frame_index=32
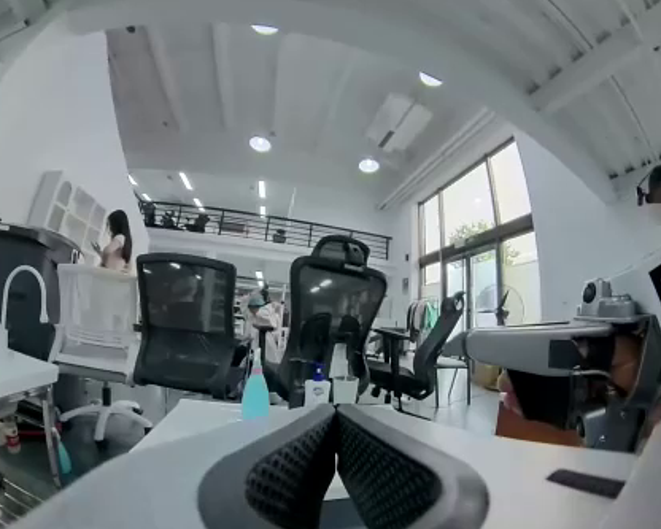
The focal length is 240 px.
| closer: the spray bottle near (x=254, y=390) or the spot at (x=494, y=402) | The spray bottle near (x=254, y=390). |
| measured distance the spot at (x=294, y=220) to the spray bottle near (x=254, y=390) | 618 cm. |
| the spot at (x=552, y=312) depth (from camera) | 259 cm. |
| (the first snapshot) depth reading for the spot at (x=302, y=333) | 104 cm. |
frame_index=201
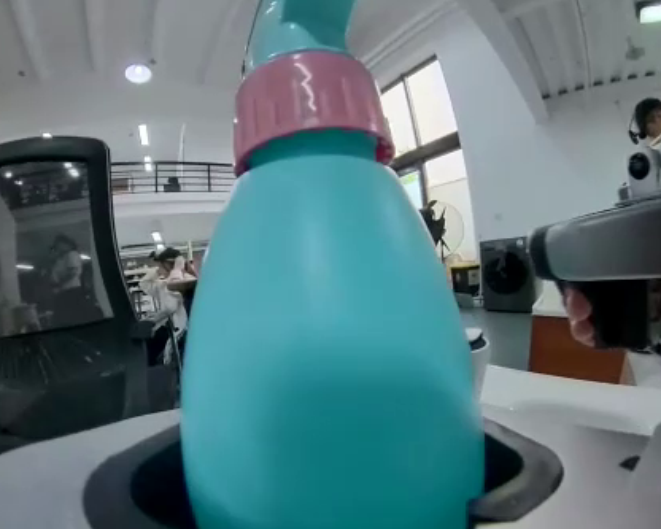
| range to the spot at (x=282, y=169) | 8 cm. |
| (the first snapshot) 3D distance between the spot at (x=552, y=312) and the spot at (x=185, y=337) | 412 cm. |
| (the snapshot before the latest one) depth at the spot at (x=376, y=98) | 433 cm. |
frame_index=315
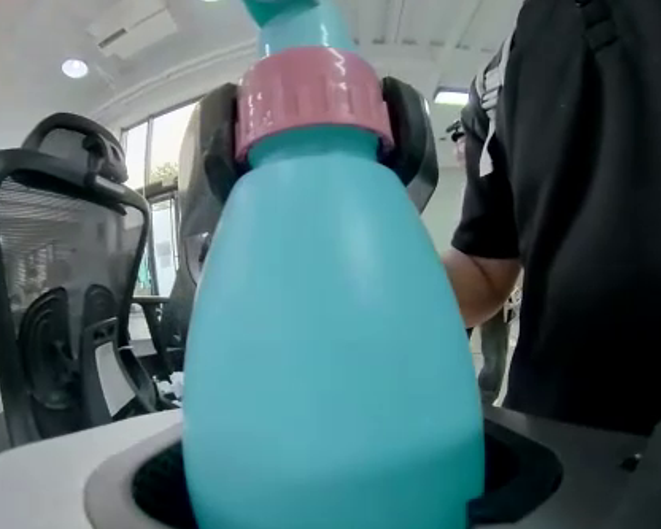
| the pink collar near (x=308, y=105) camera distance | 8 cm. |
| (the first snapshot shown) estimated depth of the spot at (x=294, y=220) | 652 cm. |
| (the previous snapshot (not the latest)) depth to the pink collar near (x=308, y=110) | 8 cm. |
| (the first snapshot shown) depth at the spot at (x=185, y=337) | 98 cm. |
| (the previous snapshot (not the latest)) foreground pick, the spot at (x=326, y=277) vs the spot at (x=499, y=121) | The spot at (x=326, y=277). |
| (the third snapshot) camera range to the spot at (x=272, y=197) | 7 cm. |
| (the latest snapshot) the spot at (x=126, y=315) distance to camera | 55 cm. |
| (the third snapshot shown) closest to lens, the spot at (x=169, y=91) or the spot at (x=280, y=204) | The spot at (x=280, y=204). |
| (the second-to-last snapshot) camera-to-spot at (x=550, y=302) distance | 78 cm. |
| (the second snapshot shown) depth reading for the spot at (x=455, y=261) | 354 cm. |
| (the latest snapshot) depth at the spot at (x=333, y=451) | 5 cm. |
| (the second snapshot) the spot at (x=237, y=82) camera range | 454 cm. |
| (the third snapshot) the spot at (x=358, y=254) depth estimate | 6 cm. |
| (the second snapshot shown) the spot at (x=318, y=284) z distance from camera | 6 cm. |
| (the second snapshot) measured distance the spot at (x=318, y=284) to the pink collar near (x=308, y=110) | 6 cm. |
